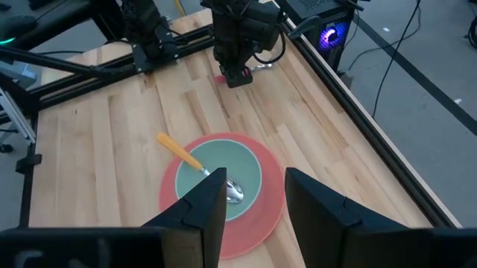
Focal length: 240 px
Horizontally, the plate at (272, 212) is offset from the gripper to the right.
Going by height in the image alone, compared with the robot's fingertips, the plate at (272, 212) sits lower.
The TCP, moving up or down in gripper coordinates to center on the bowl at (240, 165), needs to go 16.2 cm down.
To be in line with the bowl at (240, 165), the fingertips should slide 0.4 cm to the left.
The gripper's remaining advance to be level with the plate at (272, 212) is 26.7 cm.
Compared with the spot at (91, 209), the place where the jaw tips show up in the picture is higher.
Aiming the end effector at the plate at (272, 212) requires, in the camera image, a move down.
